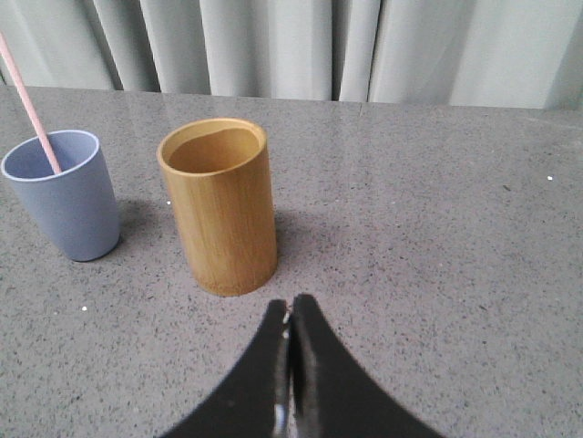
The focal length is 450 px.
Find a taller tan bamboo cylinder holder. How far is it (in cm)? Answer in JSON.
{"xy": [219, 205], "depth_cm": 31.6}
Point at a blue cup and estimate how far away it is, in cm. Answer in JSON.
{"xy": [64, 193], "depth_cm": 35.9}
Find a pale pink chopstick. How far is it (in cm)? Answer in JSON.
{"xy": [29, 109], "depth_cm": 38.6}
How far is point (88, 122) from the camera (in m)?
0.638
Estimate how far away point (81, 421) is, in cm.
30.6
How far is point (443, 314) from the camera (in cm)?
35.9
